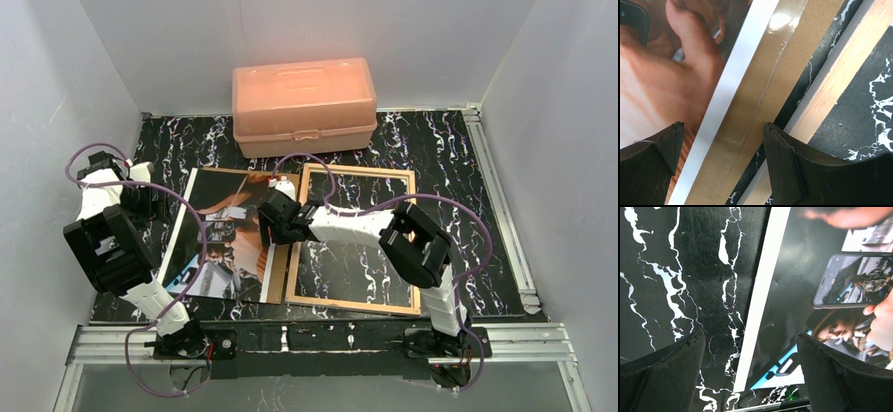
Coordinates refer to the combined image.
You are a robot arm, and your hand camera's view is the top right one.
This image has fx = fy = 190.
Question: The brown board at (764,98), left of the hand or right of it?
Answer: Right, judging by the image.

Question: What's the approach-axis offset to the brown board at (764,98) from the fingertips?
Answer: That'd be 13 mm.

